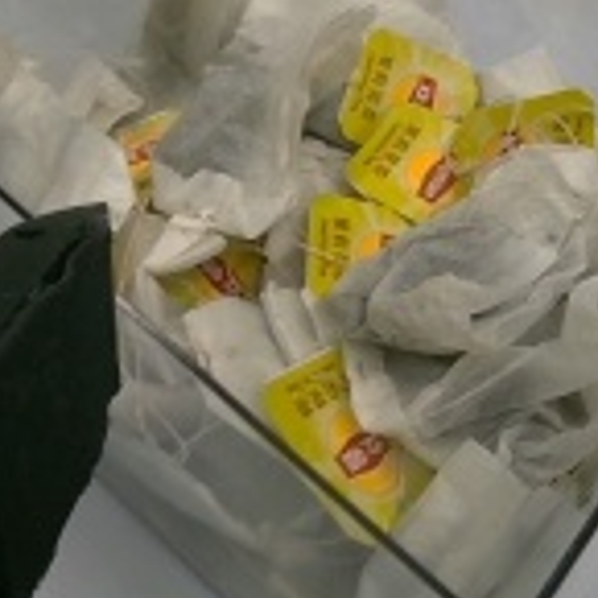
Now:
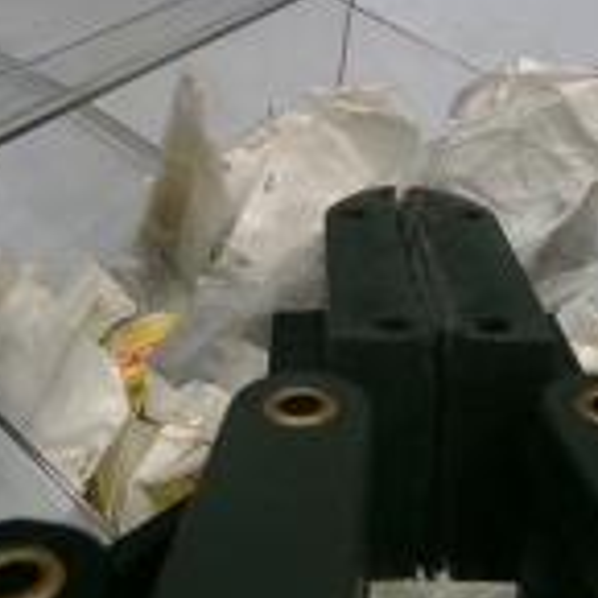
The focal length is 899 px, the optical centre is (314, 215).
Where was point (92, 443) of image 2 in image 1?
hidden
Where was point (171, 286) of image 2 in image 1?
[179, 84]
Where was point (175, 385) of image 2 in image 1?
[183, 175]
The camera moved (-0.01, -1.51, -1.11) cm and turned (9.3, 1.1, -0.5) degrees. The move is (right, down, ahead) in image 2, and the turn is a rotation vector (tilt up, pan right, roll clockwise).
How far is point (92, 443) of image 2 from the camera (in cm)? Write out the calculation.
In image 1: hidden, so can't triangulate
Depth by eye ~ 17.6 cm
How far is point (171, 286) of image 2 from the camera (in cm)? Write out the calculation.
In image 1: (179, 84)
Lens distortion: small
Corrected for the turn = (179, 84) rotated by (-9.3, -1.1, 0.5) degrees = (163, 229)
Disparity in y = 229 - 286 = -57 px
Pixels from centre = 229 - 215 = 14 px
Depth = (focal length * move down - pixels from centre * move ahead) / disparity = (899 * (-1.51) - 14 * (-1.11)) / (-57) = (-1357.49 - (-15.54)) / (-57) = -1341.95 / (-57) = 23.5 cm
